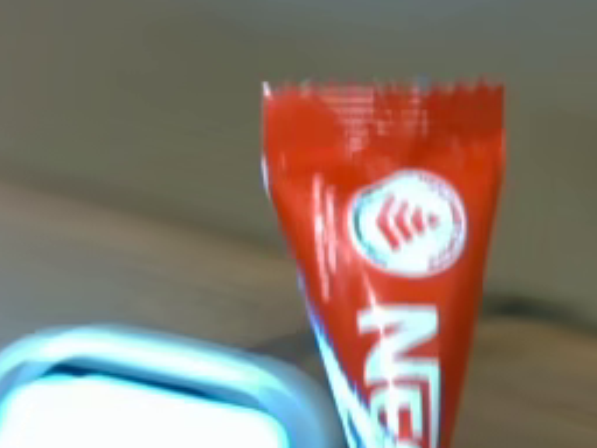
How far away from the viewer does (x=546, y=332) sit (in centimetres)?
30.2

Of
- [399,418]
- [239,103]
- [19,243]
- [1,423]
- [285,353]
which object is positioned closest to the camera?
[399,418]

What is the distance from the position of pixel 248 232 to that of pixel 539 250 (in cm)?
12.5

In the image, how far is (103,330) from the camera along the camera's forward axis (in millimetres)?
322

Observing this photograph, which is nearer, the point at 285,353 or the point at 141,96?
the point at 141,96

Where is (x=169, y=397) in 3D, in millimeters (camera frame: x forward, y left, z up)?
(213, 34, -48)

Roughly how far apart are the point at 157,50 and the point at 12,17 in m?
0.050

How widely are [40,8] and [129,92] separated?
0.037 meters

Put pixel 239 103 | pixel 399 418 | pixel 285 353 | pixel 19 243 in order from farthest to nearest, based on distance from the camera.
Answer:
pixel 19 243
pixel 285 353
pixel 239 103
pixel 399 418

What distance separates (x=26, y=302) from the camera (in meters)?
0.332

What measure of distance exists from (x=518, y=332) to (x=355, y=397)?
0.229 meters

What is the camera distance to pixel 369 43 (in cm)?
21.3

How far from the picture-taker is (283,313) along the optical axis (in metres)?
0.318

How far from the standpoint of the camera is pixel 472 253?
95mm

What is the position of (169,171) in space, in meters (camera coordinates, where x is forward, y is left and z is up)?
(0.304, 0.049, 0.020)

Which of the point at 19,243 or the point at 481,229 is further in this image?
the point at 19,243

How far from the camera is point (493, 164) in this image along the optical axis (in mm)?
99

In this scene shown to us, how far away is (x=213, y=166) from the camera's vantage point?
290mm

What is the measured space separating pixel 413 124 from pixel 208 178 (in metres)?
0.205

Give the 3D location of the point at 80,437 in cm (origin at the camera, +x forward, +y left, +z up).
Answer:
(21.3, 5.8, -5.8)

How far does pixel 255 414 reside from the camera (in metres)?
0.210

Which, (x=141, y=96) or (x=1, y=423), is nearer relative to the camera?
(x=1, y=423)

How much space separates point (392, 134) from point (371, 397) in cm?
3.4
